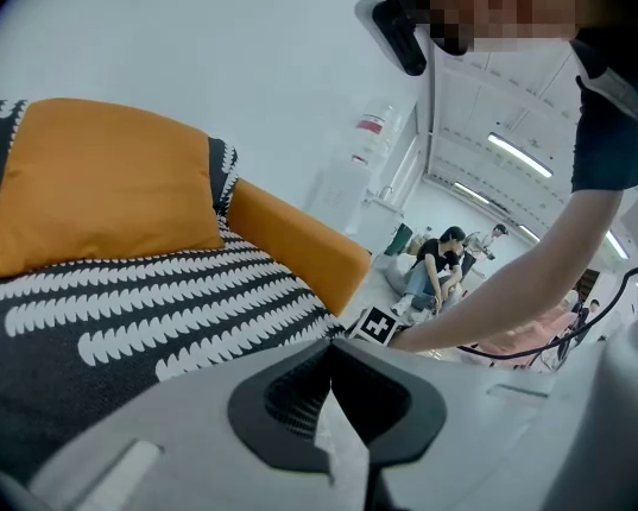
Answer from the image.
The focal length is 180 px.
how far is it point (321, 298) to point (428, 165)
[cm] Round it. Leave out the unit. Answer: 604
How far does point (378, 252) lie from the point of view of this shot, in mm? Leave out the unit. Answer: 2156
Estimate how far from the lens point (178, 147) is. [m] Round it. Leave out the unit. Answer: 0.36
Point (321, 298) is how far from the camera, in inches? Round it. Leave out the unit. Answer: 19
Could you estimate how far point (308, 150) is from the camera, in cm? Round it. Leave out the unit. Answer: 97
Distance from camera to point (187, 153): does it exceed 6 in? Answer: Yes.
